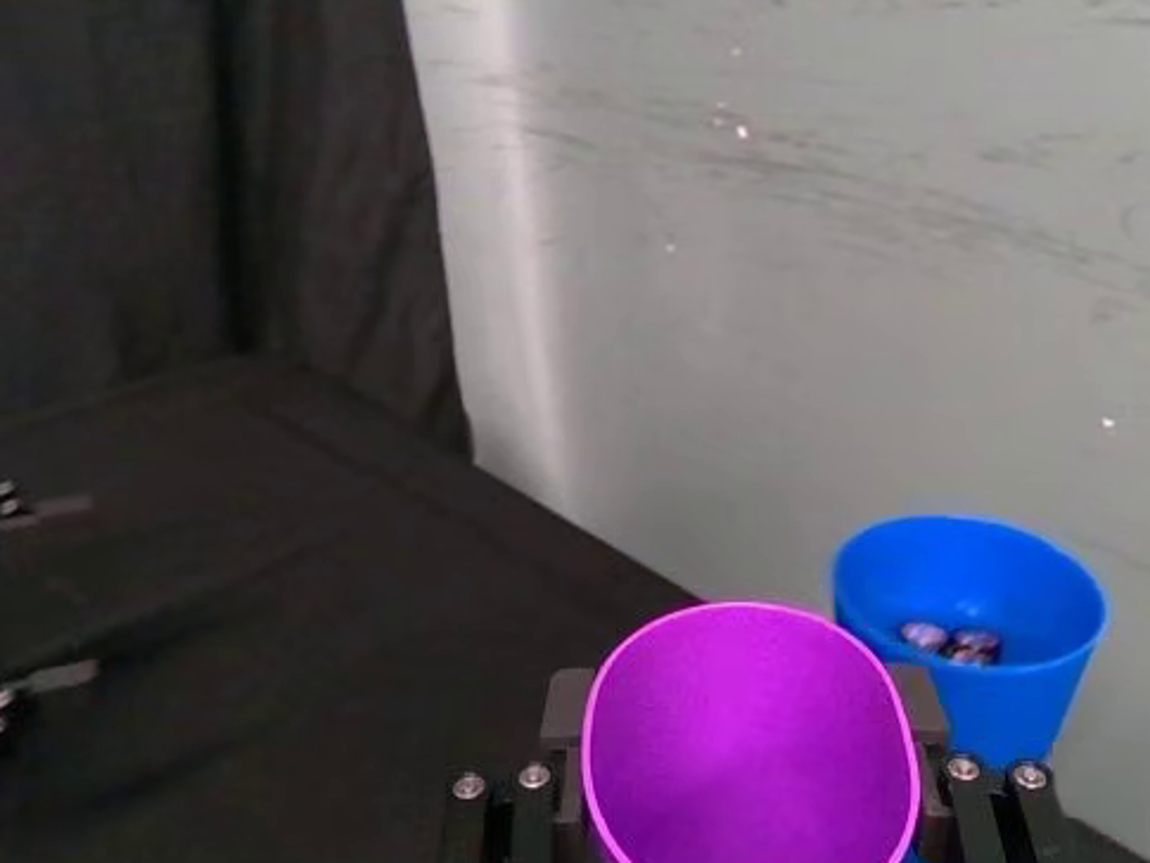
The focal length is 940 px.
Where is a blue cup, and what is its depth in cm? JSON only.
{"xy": [954, 572], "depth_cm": 25.1}
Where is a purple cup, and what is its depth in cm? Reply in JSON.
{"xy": [750, 757], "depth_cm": 16.5}
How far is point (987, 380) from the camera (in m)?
0.65
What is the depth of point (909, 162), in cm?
63.6
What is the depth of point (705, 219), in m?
0.80
